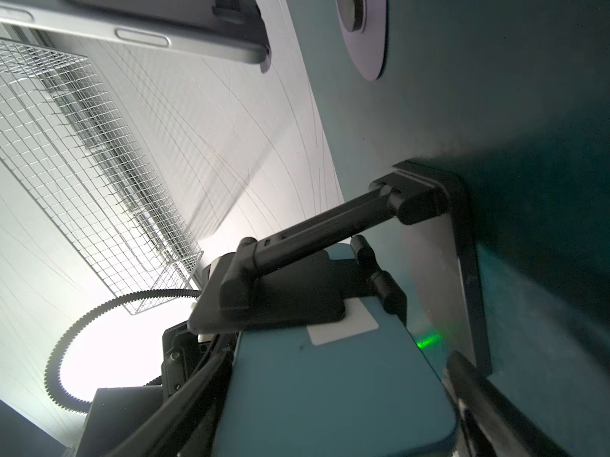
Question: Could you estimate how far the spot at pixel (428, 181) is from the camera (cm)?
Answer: 11.3 centimeters

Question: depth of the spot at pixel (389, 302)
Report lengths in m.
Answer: 0.115 meters

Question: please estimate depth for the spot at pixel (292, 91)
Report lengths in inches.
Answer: 19.8 inches

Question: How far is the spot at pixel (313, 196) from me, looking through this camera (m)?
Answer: 0.592 meters

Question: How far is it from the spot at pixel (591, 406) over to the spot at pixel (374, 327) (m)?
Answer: 0.072 meters

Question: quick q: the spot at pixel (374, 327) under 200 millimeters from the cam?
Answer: yep

